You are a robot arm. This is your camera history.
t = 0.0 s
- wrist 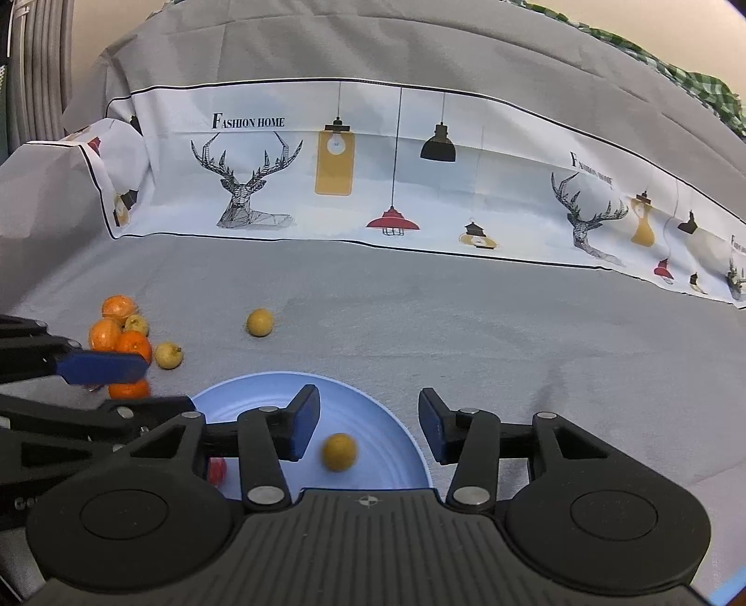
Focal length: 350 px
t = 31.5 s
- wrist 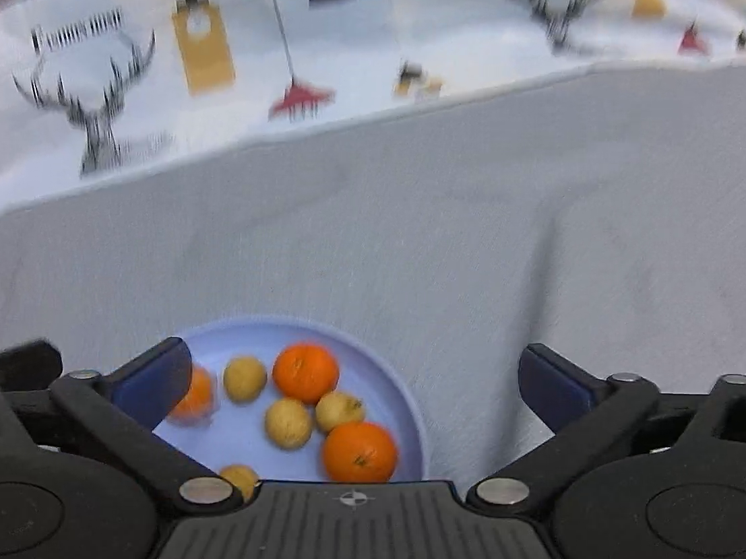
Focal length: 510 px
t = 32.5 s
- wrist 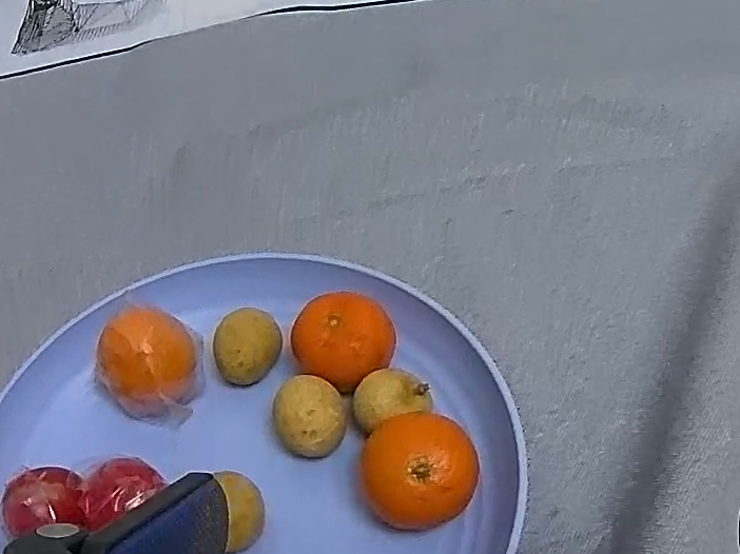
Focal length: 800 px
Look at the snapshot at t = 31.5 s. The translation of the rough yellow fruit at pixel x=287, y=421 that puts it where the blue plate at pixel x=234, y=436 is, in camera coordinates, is 3 cm to the left, 2 cm down and 2 cm forward.
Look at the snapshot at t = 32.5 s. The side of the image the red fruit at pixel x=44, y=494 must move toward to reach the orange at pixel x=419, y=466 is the right.
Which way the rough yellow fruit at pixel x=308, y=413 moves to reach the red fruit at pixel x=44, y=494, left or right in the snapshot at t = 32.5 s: left.
